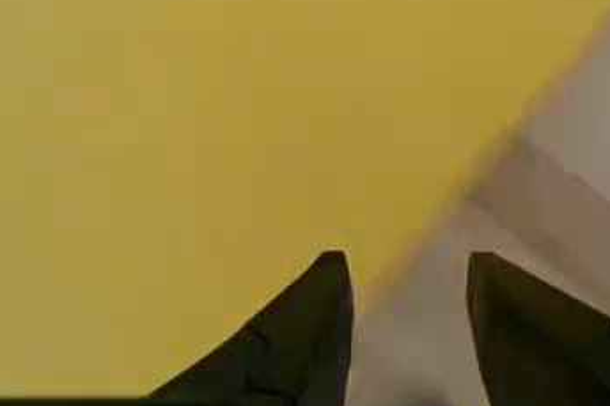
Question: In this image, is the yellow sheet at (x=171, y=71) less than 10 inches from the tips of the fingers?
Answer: yes

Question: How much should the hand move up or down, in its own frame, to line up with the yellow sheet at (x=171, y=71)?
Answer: up by 0.9 inches

